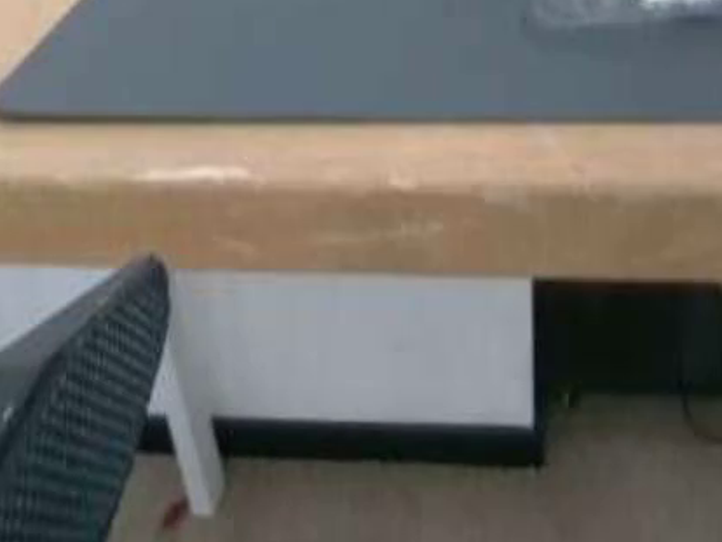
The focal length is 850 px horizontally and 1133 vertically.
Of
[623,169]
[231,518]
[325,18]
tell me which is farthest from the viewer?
[231,518]

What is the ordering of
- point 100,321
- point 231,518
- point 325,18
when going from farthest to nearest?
point 231,518
point 325,18
point 100,321

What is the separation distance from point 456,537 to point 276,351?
29.2 cm

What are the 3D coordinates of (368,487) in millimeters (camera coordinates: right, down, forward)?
(13, 211, 1144)

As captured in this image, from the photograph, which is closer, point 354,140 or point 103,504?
point 103,504

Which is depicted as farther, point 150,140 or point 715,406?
point 715,406

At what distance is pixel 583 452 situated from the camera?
1.131 m

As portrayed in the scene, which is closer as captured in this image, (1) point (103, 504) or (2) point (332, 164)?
(1) point (103, 504)

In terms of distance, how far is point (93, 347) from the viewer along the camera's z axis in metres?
0.104

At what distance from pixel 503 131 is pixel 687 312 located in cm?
106.9

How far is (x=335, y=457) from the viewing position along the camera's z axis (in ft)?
3.879

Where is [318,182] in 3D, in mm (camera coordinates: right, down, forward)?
(-11, -18, 224)

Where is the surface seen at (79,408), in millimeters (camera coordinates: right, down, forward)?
(-31, 11, 101)

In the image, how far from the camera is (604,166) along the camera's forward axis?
0.212 m

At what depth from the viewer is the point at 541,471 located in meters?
1.122

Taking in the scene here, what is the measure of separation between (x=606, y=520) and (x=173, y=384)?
55.7cm

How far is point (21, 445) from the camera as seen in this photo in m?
0.090

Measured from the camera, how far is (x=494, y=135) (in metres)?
0.229

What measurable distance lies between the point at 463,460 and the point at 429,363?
0.382 ft

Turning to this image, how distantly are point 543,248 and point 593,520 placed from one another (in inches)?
35.64

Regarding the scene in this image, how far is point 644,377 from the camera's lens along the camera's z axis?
1.136 meters

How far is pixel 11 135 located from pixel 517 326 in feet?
2.831

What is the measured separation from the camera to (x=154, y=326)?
120mm
